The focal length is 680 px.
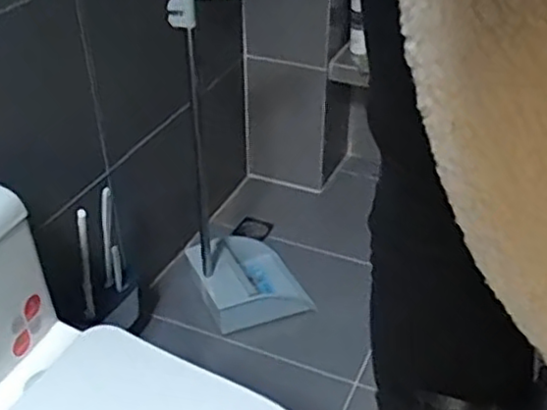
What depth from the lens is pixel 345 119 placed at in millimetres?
2198

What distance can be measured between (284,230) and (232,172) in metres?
0.26

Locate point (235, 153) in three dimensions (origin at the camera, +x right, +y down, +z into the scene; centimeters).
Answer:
(-11.5, -15.3, 204.4)

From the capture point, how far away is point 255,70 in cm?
202.9

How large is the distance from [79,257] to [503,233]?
47.82 inches

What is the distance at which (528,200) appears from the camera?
0.719ft

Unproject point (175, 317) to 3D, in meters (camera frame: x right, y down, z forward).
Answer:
(-0.238, 0.273, 1.640)

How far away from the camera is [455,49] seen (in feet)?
0.67

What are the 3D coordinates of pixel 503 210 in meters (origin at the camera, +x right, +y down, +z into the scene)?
(0.074, 0.002, 0.224)

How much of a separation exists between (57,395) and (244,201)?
48.43 inches

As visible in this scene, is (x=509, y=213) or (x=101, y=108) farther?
(x=101, y=108)

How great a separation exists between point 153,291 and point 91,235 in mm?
434

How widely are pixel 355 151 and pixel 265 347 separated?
77.4 cm

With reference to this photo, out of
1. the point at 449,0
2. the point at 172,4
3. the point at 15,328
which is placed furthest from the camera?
the point at 172,4

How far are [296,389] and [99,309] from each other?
24.24 inches

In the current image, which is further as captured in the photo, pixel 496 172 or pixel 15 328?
pixel 15 328

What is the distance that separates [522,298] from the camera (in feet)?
0.78

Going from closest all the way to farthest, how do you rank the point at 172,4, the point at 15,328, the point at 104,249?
the point at 15,328, the point at 172,4, the point at 104,249

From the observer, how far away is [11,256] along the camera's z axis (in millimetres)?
951

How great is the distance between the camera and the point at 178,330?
1.62 meters

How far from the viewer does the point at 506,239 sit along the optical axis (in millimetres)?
229

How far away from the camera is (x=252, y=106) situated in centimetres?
206.2

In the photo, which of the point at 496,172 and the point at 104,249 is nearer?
the point at 496,172
